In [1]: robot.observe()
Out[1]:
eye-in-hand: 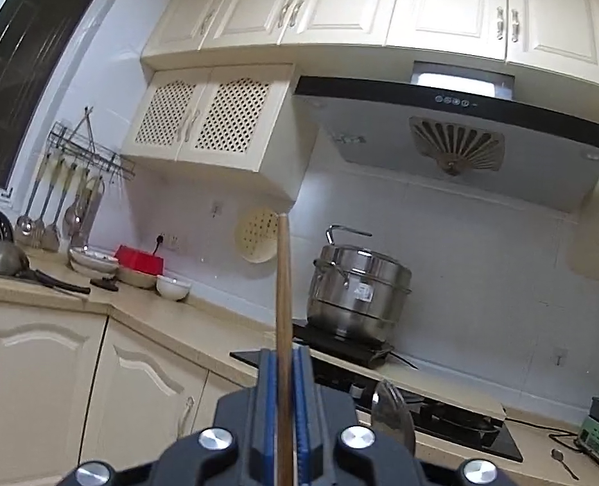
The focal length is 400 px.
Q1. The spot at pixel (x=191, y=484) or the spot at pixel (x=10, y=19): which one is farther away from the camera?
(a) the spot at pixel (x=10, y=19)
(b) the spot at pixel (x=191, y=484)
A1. a

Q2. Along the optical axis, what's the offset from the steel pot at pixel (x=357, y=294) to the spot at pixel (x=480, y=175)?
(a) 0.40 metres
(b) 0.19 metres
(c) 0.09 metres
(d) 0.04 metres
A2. b

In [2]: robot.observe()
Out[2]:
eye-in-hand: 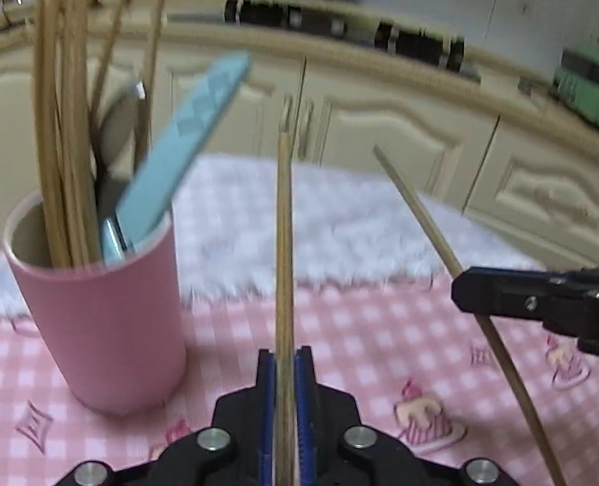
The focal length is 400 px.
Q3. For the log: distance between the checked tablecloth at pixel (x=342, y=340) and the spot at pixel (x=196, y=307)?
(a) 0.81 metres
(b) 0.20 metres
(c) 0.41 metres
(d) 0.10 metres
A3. d

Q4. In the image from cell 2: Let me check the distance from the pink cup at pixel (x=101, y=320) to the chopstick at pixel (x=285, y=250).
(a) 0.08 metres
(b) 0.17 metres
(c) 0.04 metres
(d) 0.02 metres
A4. a

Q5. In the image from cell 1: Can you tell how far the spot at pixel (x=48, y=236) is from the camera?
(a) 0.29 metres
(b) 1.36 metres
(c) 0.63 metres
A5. b

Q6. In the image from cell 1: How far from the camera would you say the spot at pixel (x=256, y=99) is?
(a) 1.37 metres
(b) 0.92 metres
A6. a

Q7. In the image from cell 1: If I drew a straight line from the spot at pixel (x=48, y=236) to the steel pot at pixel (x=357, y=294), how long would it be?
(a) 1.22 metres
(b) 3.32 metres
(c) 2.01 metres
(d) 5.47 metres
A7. a

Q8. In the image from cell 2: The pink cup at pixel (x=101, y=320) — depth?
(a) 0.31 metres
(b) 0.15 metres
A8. b

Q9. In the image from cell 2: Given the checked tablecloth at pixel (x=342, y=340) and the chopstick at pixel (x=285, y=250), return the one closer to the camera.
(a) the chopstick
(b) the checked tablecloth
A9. a

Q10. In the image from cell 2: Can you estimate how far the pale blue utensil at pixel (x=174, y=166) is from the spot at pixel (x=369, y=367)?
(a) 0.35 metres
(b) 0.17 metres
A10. b

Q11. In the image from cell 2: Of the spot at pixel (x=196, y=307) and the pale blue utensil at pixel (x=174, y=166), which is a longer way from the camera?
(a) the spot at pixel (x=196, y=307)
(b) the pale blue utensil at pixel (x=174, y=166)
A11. a

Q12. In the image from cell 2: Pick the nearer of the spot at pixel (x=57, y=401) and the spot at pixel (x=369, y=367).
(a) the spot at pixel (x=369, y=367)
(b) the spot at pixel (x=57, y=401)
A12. b

